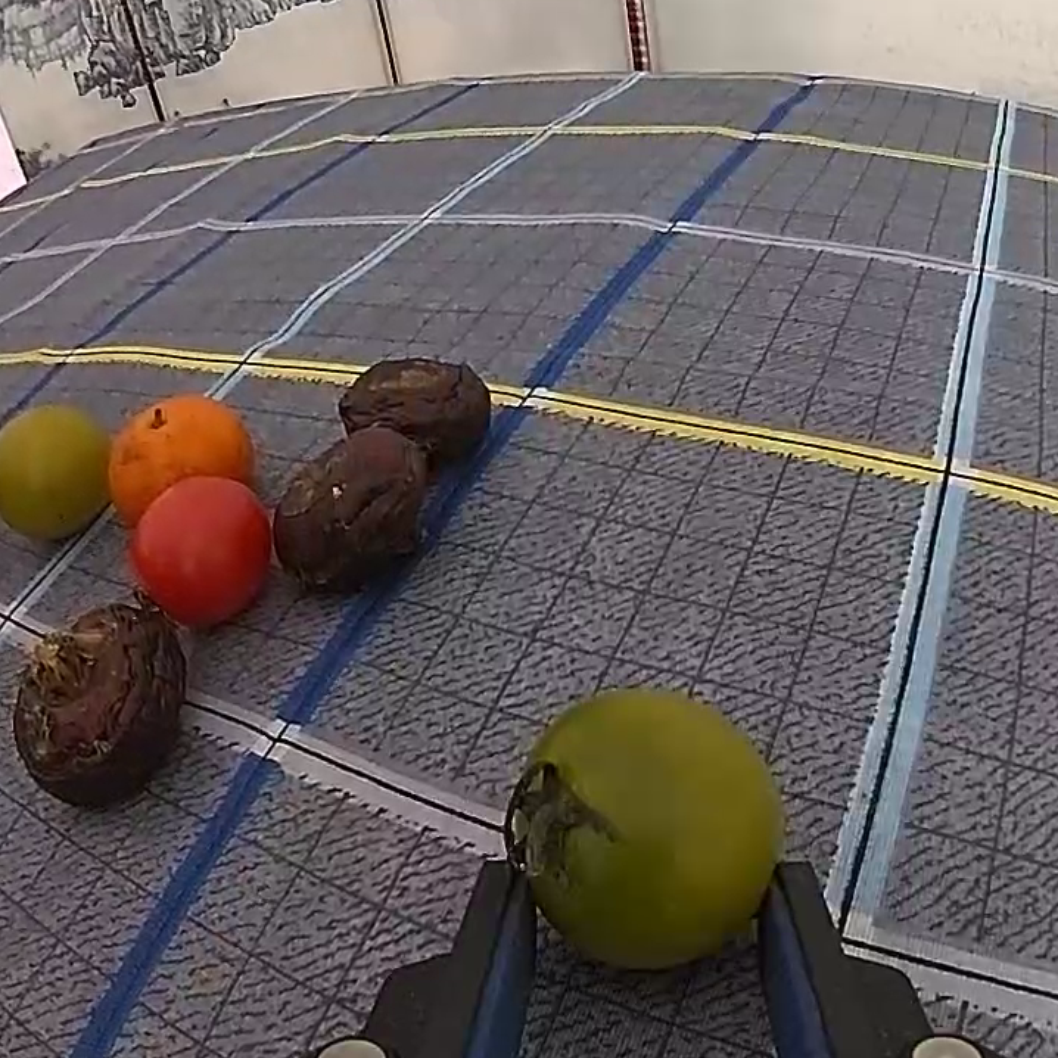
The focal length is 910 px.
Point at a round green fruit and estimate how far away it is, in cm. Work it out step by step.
Pixel: (647, 814)
Endpoints: (554, 723), (737, 931)
Apparent size = √((737 − 554)² + (931 − 723)²) = 277 px
Physical size ≈ 3.5 cm
Depth = focal length × physical size ÷ apparent size = 910 × 3.5 ÷ 277 = 11.5 cm
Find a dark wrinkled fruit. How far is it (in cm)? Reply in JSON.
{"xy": [99, 700], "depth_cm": 14.1}
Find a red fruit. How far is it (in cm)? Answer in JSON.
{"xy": [205, 541], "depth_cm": 16.2}
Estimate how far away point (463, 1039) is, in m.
0.084
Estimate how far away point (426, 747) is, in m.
0.153
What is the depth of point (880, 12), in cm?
60.1
